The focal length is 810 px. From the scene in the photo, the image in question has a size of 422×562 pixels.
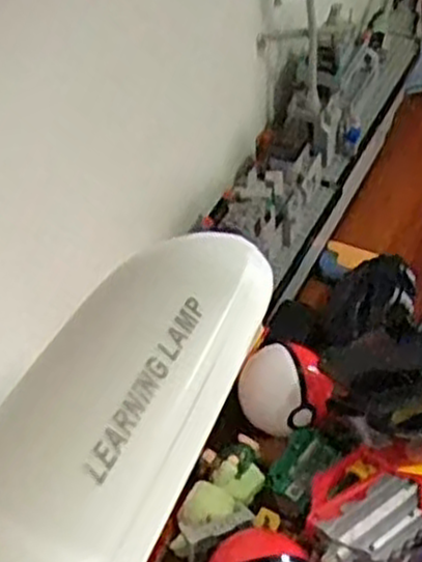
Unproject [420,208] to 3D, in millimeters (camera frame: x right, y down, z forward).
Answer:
(277, -95, 1058)

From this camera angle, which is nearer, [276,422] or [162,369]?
[162,369]

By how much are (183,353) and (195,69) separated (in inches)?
24.95

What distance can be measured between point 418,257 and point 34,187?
0.52 meters

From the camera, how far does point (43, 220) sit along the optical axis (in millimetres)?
896

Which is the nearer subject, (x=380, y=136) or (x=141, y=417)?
(x=141, y=417)

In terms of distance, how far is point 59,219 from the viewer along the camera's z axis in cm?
89.7

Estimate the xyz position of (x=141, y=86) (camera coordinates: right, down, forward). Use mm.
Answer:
(-69, -196, 839)

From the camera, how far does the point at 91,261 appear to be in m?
0.90

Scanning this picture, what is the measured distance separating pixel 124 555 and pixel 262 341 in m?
0.47

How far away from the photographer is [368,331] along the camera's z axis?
65.2 cm

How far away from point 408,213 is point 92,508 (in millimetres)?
915

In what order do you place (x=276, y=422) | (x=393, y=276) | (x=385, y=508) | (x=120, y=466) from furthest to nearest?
(x=393, y=276), (x=276, y=422), (x=385, y=508), (x=120, y=466)

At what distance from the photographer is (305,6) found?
29.41 inches

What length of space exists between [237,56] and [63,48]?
0.17 metres

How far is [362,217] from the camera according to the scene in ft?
3.57

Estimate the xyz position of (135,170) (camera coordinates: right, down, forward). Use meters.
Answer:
(-0.079, -0.116, 0.874)

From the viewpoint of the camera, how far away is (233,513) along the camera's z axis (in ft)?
1.94

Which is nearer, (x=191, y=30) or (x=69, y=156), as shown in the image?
(x=191, y=30)

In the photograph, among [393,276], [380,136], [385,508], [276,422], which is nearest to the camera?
[385,508]

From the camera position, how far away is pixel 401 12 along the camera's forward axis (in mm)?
1019

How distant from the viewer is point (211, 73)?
81.9 cm

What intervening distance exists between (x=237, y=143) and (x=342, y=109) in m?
0.11
